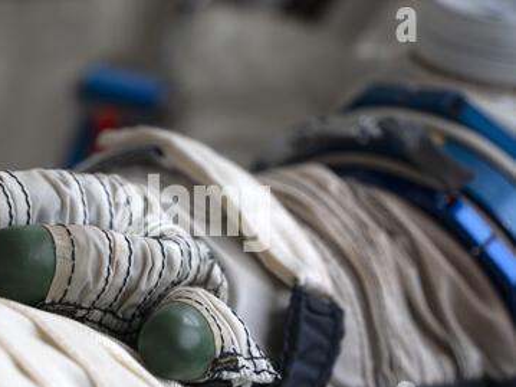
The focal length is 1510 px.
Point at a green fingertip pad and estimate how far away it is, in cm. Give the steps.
Pixel: (177, 343)
Edges: (158, 310), (197, 379)
Apparent span = √((197 − 158)² + (379 − 310)²) = 79 px
Physical span ≈ 2.6 cm
Depth = focal length × physical span / apparent span = 1510 × 2.6 / 79 = 49.7 cm
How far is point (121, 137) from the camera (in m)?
0.63
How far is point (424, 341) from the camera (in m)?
0.63
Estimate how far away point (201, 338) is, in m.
0.50
